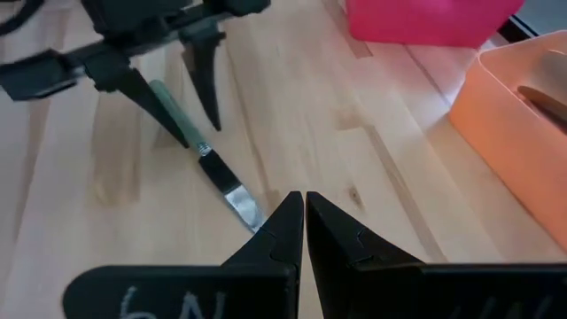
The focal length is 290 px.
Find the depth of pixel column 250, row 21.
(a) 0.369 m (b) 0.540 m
(a) 0.369 m
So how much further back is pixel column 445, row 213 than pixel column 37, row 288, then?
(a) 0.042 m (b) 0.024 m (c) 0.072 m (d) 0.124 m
(a) 0.042 m
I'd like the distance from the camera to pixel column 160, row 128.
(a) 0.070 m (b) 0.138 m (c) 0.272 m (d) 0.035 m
(c) 0.272 m
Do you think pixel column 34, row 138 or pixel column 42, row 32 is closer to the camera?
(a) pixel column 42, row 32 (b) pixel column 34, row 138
(b) pixel column 34, row 138
